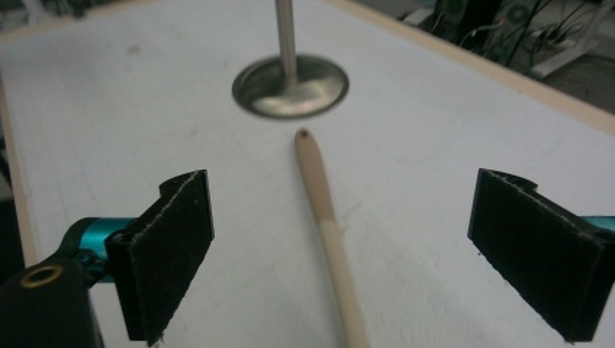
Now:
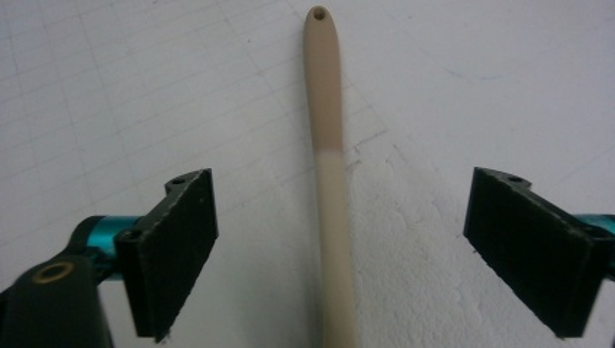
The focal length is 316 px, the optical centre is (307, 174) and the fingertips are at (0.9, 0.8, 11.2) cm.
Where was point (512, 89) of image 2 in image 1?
[439, 165]
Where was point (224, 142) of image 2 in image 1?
[251, 226]
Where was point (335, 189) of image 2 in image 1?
[335, 246]
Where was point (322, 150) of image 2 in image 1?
[322, 220]
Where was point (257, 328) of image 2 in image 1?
out of view
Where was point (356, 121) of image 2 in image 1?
[340, 200]
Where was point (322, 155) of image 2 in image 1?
[323, 224]
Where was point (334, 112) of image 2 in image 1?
[325, 196]
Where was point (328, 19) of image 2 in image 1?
[310, 136]
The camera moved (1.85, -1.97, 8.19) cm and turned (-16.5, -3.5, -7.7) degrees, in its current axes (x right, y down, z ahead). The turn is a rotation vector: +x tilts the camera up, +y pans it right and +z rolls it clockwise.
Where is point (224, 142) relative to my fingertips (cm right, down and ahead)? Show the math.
Match in image 1: (251, 226)
Lens distortion: small
With the camera's turn undone = (251, 226) rotated by (16.5, 3.5, 7.7) degrees = (271, 128)
Shift in x = 271 - 224 = 47 px
Pixels from centre = 271 - 307 = -36 px
Depth = (focal length * move right - pixels from centre * move ahead) / shift = (316 * 1.85 - (-36) * 8.19) / 47 = (584.6 - (-294.84)) / 47 = 879.44 / 47 = 18.7 cm
Right of the camera = (x - centre x) * depth / focal length = (224 - 307) * 18.7 / 316 = -4.9 cm
Down from the camera = (y - centre y) * depth / focal length = (142 - 174) * 18.7 / 316 = -1.9 cm
Offset = (right, down, depth) - fingertips = (-4.9, -1.9, 18.7) - (0.9, 0.8, 11.2) = (-5.8, -2.7, 7.5) cm
Between the fingers? no
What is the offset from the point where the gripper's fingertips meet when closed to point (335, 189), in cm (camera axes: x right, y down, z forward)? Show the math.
Match in image 1: (335, 246)
Lens distortion: small
With the camera's turn undone = (335, 246) rotated by (16.5, 3.5, 7.7) degrees = (350, 158)
Shift in y = 158 - 189 = -31 px
Pixels from centre = 158 - 174 = -16 px
Depth = (focal length * move down - pixels from centre * move ahead) / shift = (316 * (-1.97) - (-16) * 8.19) / (-31) = (-622.52 - (-131.04)) / (-31) = -491.48 / (-31) = 15.9 cm
Right of the camera = (x - centre x) * depth / focal length = (335 - 307) * 15.9 / 316 = 1.4 cm
Down from the camera = (y - centre y) * depth / focal length = (189 - 174) * 15.9 / 316 = 0.8 cm
Offset = (right, down, depth) - fingertips = (1.4, 0.8, 15.9) - (0.9, 0.8, 11.2) = (0.5, 0.0, 4.7) cm
Between the fingers? no
